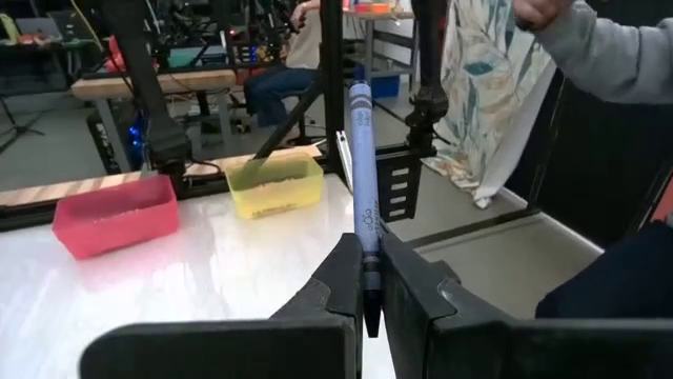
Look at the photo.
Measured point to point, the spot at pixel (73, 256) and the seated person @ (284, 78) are 1954 millimeters apart.
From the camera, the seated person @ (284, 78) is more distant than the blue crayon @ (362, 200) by 2210 millimeters.
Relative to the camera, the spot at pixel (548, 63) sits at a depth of 1658 millimeters.
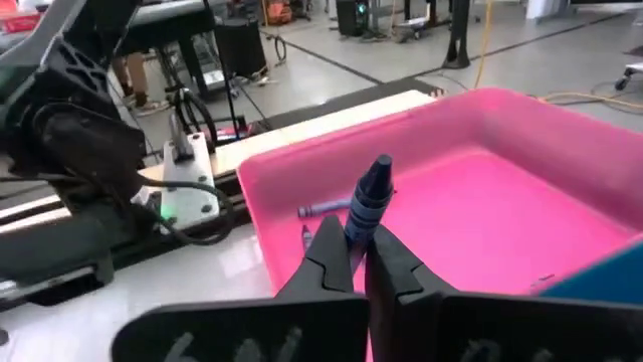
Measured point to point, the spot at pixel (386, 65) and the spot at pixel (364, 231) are 3463 millimeters apart.
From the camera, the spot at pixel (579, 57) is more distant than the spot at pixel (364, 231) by 2819 millimeters.
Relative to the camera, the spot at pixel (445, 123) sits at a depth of 318 millimeters.
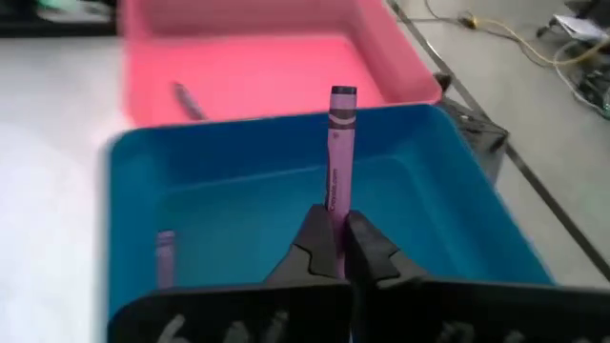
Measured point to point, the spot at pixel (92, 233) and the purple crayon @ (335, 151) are 216 millimeters apart.
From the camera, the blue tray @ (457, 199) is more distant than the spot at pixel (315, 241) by 183 millimeters.
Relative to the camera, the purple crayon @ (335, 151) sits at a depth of 102 millimeters.
